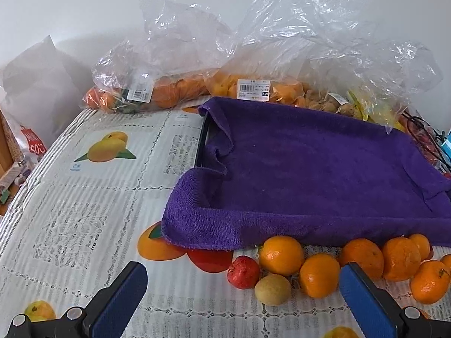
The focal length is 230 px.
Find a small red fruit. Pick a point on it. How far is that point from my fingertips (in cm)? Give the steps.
Where the fingertips would meet: at (243, 258), depth ≈ 13.1 cm
Small red fruit: at (242, 275), depth ≈ 15.6 cm
Forward = object depth - fingertip depth = 15.6 - 13.1 = 2.5 cm
Right of the fingertips ≈ 0.0 cm
Down from the fingertips ≈ 1.9 cm
Distance = √(forward² + right² + down²) = √(2.5² + 0.0² + 1.9²) = 3.1 cm
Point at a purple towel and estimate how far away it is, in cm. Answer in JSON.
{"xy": [319, 178], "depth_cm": 25.8}
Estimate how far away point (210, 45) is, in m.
0.240
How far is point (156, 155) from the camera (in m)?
0.257
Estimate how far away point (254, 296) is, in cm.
16.3
